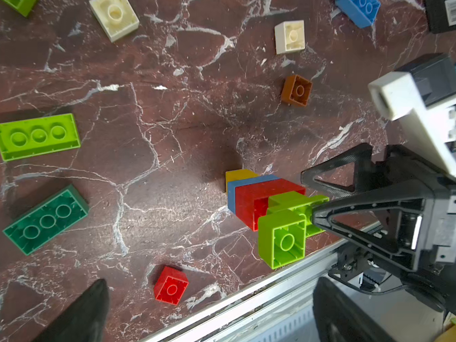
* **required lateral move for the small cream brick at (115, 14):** left
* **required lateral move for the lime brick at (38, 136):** left
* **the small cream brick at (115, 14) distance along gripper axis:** 7.3 inches
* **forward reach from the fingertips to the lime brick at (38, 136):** 5.6 inches
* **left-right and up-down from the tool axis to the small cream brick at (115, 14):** 3.5 inches left / 4.1 inches up
